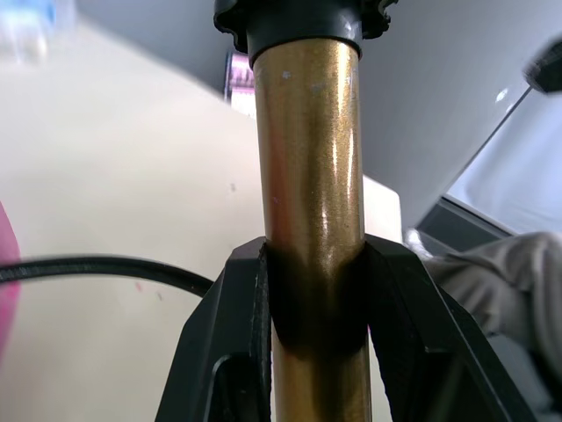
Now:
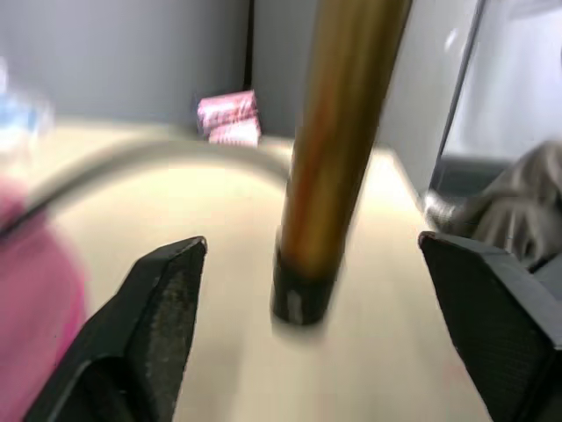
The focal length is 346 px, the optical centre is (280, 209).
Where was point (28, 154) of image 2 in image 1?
[38, 49]
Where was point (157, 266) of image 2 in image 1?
on the gripper
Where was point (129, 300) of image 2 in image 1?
on the gripper
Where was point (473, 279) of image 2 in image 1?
on the gripper
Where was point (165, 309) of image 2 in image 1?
on the gripper
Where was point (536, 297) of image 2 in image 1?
on the gripper
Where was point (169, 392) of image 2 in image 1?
on the gripper
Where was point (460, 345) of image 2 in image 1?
on the gripper
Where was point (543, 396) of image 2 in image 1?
on the gripper
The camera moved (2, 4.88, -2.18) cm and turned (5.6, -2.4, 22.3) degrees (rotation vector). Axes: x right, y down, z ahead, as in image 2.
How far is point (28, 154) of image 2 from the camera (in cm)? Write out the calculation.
Match in image 1: (38, 49)
Lens distortion: small
Corrected for the turn = (38, 49) rotated by (-5.6, 2.4, -22.3) degrees = (31, 185)
Shift in y = 185 - 154 = 31 px
Pixels from centre = 185 - 209 = -24 px
Depth = (focal length * move down - pixels from centre * move ahead) / shift = (346 * 4.88 - (-24) * (-2.18)) / 31 = (1688.48 - 52.32) / 31 = 1636.16 / 31 = 52.8 cm
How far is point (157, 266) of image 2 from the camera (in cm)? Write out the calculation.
Match in image 1: it moves with the camera, so can't triangulate
Depth ≈ 7.3 cm
